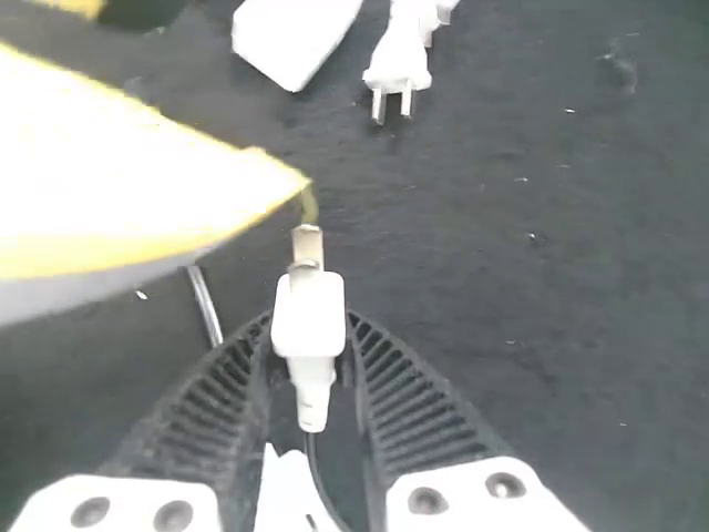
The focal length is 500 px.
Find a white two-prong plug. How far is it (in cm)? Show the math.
Position in the image: (306, 309)
Edges: (271, 322), (346, 332)
Size in the image = sqrt((346 - 271)^2 + (332 - 322)^2) = 76 px
True size ≈ 1.7 cm
Distance = focal length * true size / size in the image = 500 * 1.7 / 76 = 11.2 cm
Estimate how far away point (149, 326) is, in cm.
17.3
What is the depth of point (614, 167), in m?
0.223
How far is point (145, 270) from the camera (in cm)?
6.1
